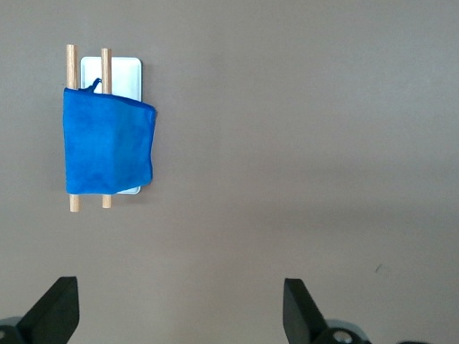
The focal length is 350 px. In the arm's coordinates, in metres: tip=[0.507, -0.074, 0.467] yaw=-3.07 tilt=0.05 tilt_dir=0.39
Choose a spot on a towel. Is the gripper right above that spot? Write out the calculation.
Towel: pixel (108, 128)
Going straight down, the gripper lands at: (209, 174)
Gap right in the image: about -0.147 m
Gap up in the image: about 0.086 m
Image right, in the arm's axes = (cos(yaw), sin(yaw)) = (cos(-3.07), sin(-3.07)) = (-0.997, -0.072)
Image up, in the arm's axes = (-sin(yaw), cos(yaw)) = (0.072, -0.997)
Move = gap right * image right + gap up * image up = -0.147 * (-0.997, -0.072) + 0.086 * (0.072, -0.997) = (0.153, -0.075) m
Target = tip + move = (0.507, -0.074) + (0.153, -0.075) = (0.660, -0.149) m
Distance to move = sqrt(0.153^2 + (-0.075)^2) = 0.170 m
Lined up (within 0.02 m)? 0.170 >= 0.02, so no
